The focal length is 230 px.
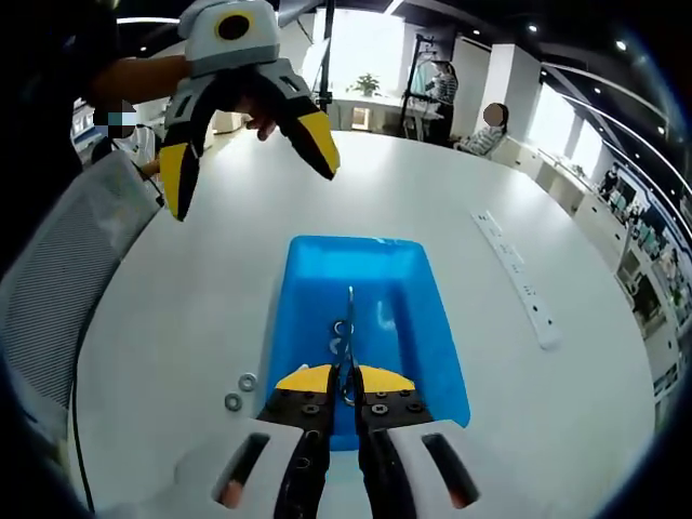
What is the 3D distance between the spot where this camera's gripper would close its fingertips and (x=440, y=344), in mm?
70

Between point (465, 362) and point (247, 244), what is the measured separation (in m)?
0.275

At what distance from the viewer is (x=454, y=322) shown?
0.213 metres

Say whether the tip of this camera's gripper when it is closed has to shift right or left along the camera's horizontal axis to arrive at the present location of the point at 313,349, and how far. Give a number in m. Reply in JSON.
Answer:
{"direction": "left", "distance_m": 0.033}

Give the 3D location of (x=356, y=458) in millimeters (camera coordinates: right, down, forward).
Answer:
(6, 142, 121)

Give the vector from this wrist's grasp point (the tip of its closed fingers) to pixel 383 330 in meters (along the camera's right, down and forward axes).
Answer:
(0.028, -0.002, 0.075)

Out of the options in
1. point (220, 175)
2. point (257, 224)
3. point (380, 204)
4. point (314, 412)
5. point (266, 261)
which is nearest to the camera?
point (314, 412)

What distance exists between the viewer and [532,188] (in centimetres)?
61.2

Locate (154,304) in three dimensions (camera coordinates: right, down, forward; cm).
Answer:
(-21.6, 4.5, 18.4)

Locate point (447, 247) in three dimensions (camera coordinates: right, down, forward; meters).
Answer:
(0.138, -0.024, 0.295)

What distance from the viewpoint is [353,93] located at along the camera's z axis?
2.395 metres

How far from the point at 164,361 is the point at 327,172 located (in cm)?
21.6

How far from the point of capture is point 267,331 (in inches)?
7.44

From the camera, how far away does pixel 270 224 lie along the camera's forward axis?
294 millimetres

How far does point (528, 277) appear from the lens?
0.271 metres

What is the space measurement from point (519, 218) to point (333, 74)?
3127mm

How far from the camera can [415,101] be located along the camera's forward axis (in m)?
1.627

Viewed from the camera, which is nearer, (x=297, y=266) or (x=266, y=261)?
(x=297, y=266)

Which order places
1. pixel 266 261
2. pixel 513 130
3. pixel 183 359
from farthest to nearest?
pixel 513 130, pixel 266 261, pixel 183 359

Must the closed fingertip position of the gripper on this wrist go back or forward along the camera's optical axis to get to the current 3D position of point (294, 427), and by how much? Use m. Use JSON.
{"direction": "back", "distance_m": 0.070}

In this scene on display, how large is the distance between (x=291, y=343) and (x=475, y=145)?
2.057 m

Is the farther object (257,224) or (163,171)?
(257,224)

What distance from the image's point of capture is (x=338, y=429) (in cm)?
13.6

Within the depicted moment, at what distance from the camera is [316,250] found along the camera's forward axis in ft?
0.674

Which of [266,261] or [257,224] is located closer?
[266,261]

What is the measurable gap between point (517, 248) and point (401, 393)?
14.74 inches

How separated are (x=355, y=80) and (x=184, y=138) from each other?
325.3 centimetres
